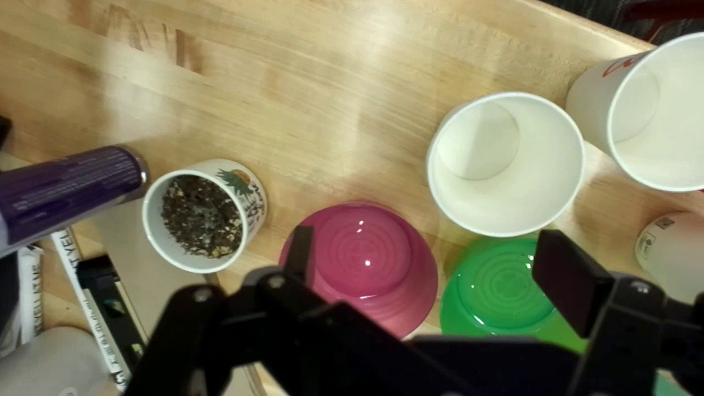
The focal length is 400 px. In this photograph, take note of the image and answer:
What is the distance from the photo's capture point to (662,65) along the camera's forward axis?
0.825 feet

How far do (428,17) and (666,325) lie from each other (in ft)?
0.799

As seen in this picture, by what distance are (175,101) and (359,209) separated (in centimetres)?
17.9

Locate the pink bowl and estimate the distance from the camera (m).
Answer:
(363, 256), 0.340 m

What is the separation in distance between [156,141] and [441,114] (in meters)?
0.243

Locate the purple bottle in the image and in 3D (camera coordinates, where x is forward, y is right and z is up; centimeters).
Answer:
(69, 187), at (28.2, -19.8, 0.7)

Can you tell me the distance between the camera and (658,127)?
268 mm

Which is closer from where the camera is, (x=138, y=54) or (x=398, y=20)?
(x=398, y=20)

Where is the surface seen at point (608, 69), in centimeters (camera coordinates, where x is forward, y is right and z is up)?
(23.2, 14.7, 7.4)

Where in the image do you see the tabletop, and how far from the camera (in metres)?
(308, 99), 0.315 metres

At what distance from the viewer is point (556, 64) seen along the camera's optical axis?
28.1 centimetres

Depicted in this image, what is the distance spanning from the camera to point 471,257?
32.3 centimetres

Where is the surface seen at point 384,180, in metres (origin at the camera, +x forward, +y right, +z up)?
(0.322, 0.026, 0.014)

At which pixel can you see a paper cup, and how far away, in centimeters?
(511, 165), 28.8 centimeters

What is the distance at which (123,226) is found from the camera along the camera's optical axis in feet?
1.159

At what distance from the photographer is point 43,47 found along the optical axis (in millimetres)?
346

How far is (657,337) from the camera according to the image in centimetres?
8.7

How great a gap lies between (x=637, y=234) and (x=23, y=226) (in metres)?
0.423

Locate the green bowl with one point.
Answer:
(500, 289)

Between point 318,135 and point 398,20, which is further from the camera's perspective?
point 318,135

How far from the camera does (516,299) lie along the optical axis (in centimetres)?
33.2

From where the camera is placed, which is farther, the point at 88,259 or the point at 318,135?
the point at 88,259
